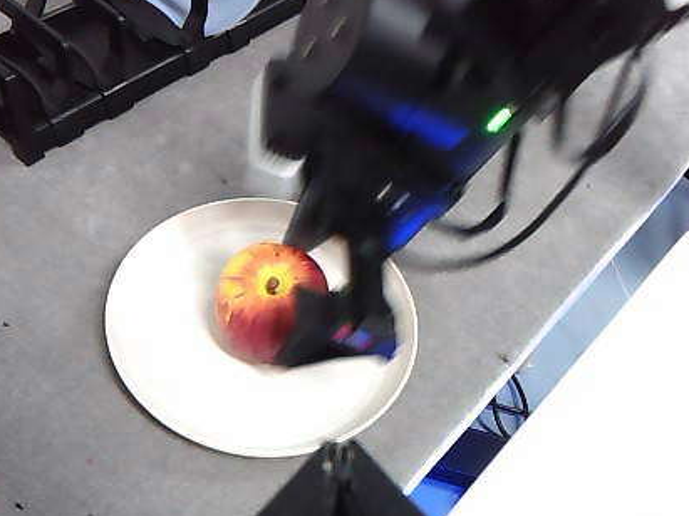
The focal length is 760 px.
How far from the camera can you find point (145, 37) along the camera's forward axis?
0.64 metres

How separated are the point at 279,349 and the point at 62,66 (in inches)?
10.68

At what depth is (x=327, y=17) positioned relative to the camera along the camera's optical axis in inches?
13.21

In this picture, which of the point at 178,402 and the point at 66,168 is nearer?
the point at 178,402

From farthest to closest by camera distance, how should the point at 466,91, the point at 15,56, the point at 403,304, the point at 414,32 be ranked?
1. the point at 15,56
2. the point at 403,304
3. the point at 466,91
4. the point at 414,32

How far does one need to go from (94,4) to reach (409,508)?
0.56 meters

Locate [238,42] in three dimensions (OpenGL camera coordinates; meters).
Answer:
(-0.092, 0.188, -0.683)

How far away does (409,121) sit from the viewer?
1.140ft

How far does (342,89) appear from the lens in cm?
33.1

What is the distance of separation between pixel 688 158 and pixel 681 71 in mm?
129

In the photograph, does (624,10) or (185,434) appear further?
(185,434)

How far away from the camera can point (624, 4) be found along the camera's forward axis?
12.80 inches

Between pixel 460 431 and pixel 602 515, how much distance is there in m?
0.10

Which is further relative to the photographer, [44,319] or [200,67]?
[200,67]

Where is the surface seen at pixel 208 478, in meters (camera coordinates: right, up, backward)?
(-0.079, -0.128, -0.434)

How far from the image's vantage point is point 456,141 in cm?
36.2

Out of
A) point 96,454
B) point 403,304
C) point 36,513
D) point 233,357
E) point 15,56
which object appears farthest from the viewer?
point 15,56

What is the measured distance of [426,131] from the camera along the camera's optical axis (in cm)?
35.3

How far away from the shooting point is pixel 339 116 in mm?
351

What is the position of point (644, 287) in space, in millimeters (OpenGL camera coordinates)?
(227, -23, -579)

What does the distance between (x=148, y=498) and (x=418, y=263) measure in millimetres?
254

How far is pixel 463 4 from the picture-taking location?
0.33 meters

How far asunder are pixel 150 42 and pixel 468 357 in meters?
0.37
